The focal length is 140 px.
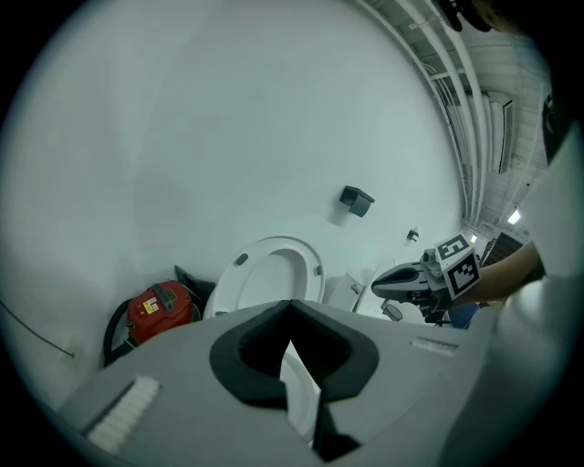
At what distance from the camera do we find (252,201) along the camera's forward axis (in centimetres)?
63.4

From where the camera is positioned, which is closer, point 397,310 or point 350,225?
point 350,225

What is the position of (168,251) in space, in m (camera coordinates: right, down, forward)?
(-0.644, 0.095, 0.570)

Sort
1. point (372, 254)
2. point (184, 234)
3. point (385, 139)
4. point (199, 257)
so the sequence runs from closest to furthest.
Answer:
1. point (184, 234)
2. point (199, 257)
3. point (385, 139)
4. point (372, 254)

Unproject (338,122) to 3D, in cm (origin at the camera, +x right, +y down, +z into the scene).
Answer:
(24.5, -59.4, 60.1)

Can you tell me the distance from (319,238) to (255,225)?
408mm

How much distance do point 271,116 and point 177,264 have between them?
2.875 ft

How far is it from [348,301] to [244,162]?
3.284ft

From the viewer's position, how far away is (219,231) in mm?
633

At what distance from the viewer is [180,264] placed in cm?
61.7

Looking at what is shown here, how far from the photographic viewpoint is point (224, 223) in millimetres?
628

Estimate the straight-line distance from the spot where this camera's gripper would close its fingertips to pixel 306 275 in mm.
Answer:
383

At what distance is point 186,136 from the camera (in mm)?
420

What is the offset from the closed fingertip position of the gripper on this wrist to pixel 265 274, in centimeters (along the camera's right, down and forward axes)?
(-9.3, 7.5, 30.7)

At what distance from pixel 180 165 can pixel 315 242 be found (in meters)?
0.818

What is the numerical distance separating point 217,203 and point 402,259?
2.038 metres

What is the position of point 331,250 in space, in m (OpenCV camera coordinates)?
(0.275, 0.121, 0.935)

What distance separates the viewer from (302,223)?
30.47 inches

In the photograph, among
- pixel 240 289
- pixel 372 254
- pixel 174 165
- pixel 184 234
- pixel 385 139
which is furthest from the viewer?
pixel 372 254

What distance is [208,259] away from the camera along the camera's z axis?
26.13 inches

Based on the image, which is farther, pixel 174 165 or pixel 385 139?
pixel 385 139

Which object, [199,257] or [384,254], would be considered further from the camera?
[384,254]

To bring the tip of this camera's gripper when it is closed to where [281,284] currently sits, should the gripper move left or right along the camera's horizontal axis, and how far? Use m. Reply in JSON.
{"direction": "left", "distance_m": 0.044}

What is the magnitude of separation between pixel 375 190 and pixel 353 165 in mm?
276

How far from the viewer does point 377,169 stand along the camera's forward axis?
802mm

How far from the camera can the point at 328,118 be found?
0.579 meters

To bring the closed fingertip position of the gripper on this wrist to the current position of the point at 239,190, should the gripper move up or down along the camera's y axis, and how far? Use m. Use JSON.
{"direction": "up", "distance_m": 0.251}
